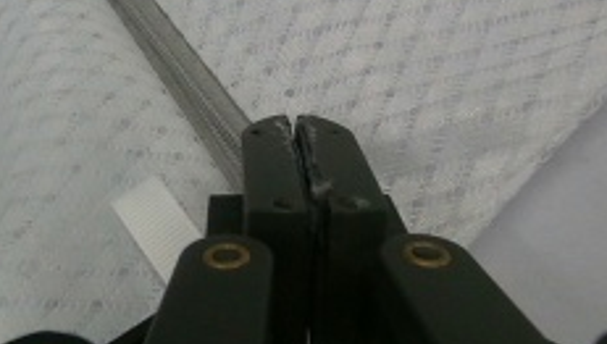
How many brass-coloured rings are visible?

There are two brass-coloured rings.

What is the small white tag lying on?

White textured fabric

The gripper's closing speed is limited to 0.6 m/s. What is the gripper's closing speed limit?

0.6 m/s

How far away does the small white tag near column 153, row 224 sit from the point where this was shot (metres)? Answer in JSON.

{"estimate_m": 0.086}

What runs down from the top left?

It is a long grey ribbed strip that looks like a zipper or band.

